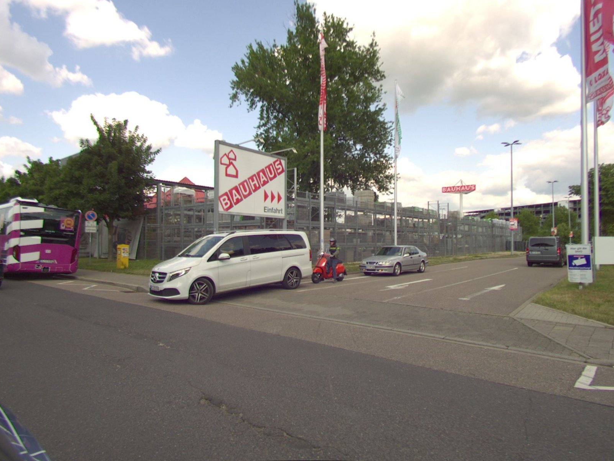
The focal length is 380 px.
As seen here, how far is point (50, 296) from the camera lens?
11.2 m

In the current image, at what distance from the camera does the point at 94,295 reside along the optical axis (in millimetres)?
11673

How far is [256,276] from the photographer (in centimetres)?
1125

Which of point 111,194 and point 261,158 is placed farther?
point 111,194

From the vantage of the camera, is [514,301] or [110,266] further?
[110,266]

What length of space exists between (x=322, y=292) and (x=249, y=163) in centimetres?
773

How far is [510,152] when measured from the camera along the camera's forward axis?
140 feet

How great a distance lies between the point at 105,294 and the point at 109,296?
0.58 meters

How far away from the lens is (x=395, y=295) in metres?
10.8

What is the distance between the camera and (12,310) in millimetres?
8488

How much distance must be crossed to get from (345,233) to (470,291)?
13124 mm

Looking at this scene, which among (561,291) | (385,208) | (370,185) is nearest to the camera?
(561,291)

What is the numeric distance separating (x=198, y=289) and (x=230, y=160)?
7620 mm

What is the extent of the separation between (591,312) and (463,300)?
2821 millimetres

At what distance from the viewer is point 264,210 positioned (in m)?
17.6

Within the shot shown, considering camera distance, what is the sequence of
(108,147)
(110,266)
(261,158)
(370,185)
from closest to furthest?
(261,158)
(110,266)
(108,147)
(370,185)

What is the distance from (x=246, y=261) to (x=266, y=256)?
29.2 inches

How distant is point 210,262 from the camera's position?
10.3 m

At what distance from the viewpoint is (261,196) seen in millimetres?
17563

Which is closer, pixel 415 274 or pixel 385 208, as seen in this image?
pixel 415 274

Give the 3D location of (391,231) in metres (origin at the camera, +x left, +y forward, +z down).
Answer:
(-6.73, 30.44, 0.04)

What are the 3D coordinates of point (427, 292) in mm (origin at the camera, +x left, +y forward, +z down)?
(-3611, 11425, 1809)

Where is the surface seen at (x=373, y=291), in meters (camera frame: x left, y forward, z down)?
(-2.04, 11.73, 1.82)
